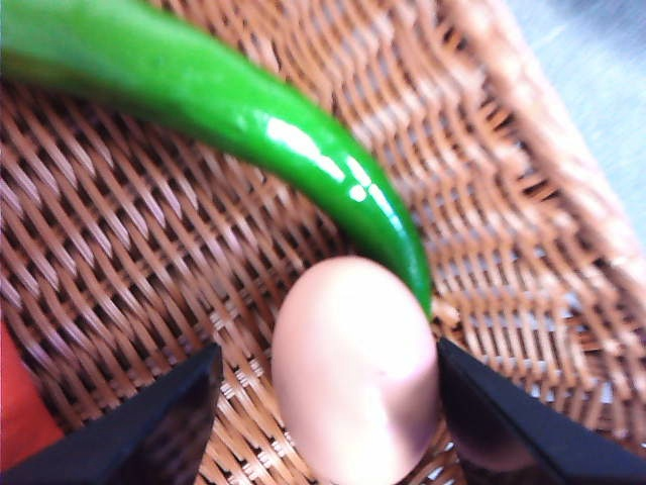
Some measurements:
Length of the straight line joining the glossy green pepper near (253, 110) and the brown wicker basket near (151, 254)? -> about 53 millimeters
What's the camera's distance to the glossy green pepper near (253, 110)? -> about 109 millimeters
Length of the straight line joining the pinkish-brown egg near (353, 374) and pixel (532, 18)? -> about 161 millimeters
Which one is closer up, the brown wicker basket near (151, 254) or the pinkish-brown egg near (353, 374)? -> the pinkish-brown egg
